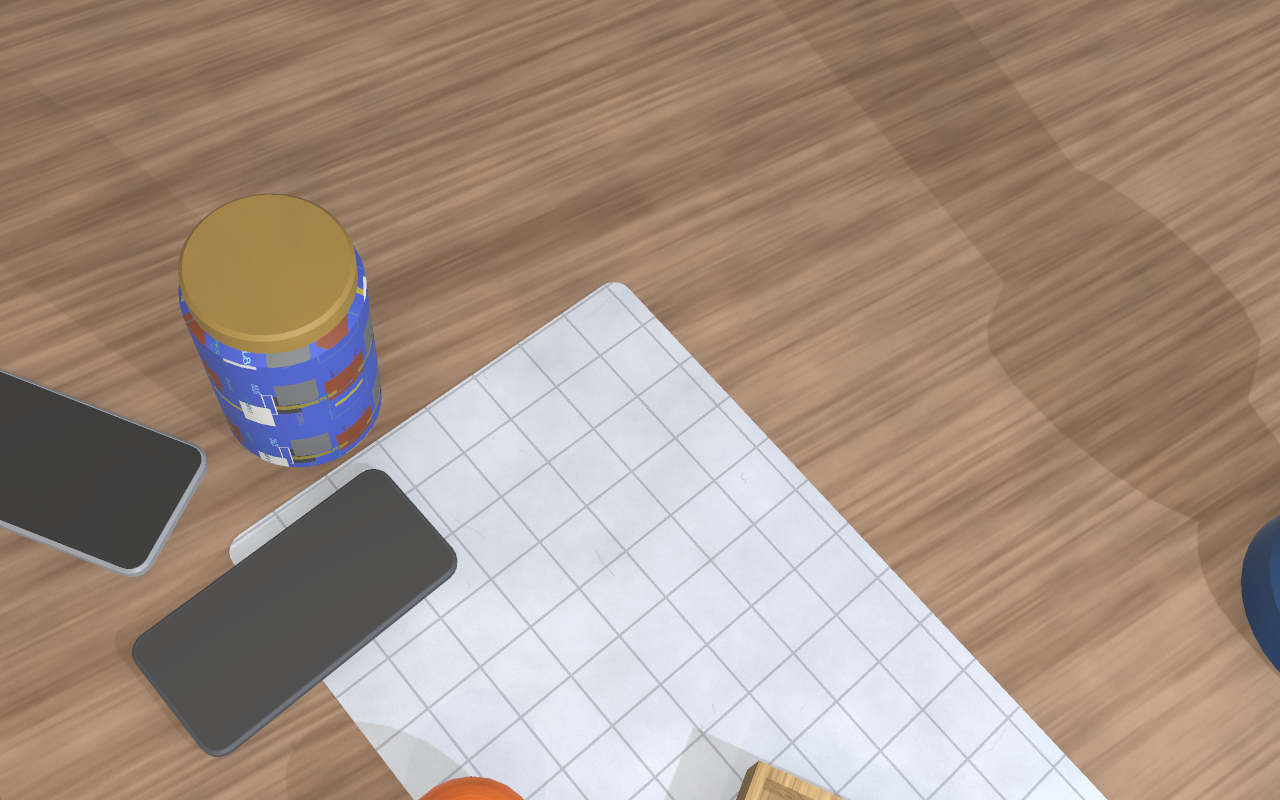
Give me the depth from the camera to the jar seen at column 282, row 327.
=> 20.5 inches
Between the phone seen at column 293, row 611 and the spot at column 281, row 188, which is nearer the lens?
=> The phone seen at column 293, row 611
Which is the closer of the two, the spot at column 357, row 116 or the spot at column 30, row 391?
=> The spot at column 30, row 391
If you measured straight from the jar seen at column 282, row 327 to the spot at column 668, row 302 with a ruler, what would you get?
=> 10.1 inches
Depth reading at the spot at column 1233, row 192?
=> 31.6 inches
